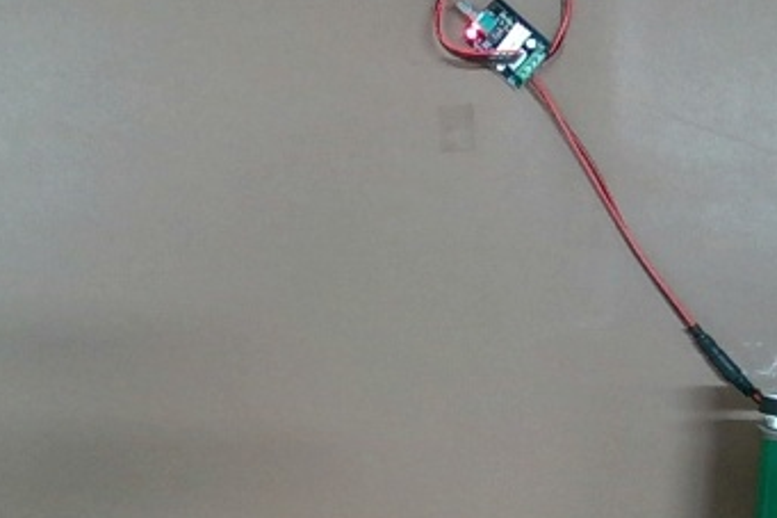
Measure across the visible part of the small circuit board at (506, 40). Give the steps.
Actual span ≈ 5.1 cm
Opposite edges: (477, 11), (535, 69)
Apparent span = √((535 − 477)² + (69 − 11)²) = 82 px
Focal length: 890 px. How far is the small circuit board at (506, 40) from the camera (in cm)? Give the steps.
Distance from the camera = focal length × actual span ÷ apparent span = 890 × 5.1 ÷ 82 = 55.4 cm
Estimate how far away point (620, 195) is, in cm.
56.9
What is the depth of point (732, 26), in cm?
55.8
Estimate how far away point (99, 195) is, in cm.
57.4
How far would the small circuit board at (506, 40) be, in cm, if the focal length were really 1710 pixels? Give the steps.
Distance from the camera = focal length × actual span ÷ apparent span = 1710 × 5.1 ÷ 82 = 106.4 cm
